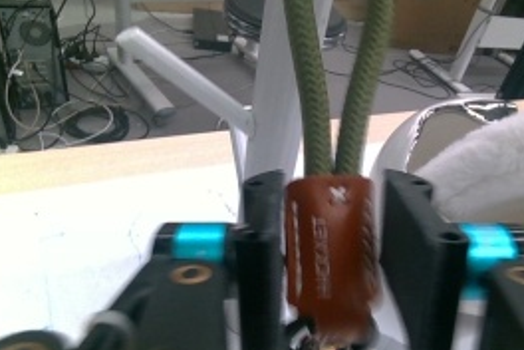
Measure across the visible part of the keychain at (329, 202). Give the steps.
Actual size ≈ 2.1 cm
Opposite edges: (285, 201), (372, 203)
Size in the image = √((372 − 285)² + (203 − 201)²) = 87 px
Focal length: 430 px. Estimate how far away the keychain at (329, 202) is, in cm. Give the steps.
Depth = focal length × actual size ÷ size in the image = 430 × 2.1 ÷ 87 = 10.4 cm
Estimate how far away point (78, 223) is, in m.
0.282
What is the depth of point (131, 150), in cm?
35.3
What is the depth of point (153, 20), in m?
2.303
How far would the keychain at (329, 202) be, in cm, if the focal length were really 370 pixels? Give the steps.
Depth = focal length × actual size ÷ size in the image = 370 × 2.1 ÷ 87 = 8.9 cm
